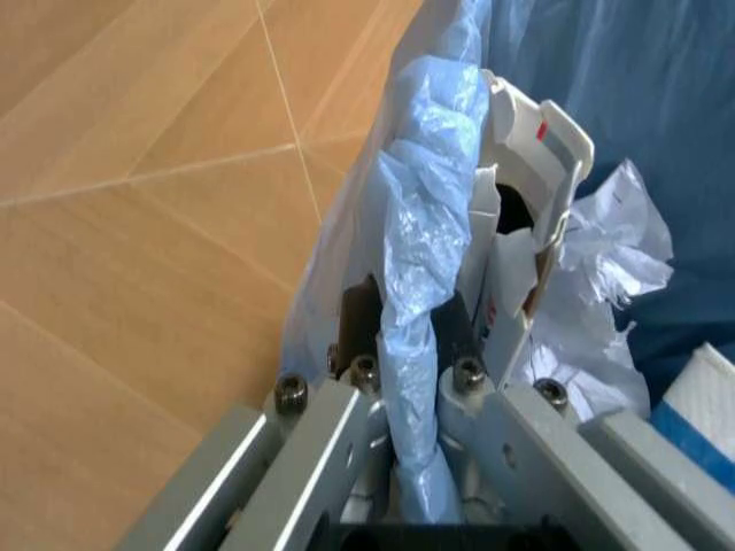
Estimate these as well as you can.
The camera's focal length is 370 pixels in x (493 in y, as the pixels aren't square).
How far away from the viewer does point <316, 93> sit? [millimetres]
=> 527
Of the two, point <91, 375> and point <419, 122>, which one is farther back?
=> point <91, 375>
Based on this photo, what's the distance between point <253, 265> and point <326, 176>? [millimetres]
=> 134
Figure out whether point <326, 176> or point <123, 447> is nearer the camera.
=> point <123, 447>
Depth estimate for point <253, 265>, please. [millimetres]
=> 411
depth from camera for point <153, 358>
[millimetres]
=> 354
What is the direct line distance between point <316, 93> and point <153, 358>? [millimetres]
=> 336
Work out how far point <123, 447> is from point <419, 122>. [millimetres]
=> 346
